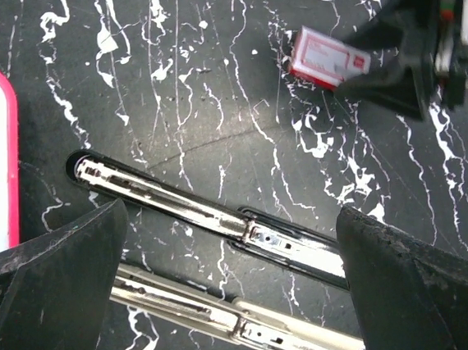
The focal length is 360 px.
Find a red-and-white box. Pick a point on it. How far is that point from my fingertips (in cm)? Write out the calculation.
Where the fingertips would meet: pixel (228, 207), depth: about 14.9 cm
Red-and-white box: pixel (328, 61), depth: about 30.8 cm
Ahead = object depth - fingertip depth = 30.8 - 14.9 = 15.9 cm
Right of the fingertips: about 8.5 cm
Down from the fingertips: about -10.8 cm
Total distance = sqrt(ahead^2 + right^2 + down^2) = sqrt(15.9^2 + 8.5^2 + (-10.8)^2) = 21.0 cm
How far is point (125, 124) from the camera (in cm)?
28.3
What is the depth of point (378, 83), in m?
0.252
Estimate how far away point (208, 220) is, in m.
0.271
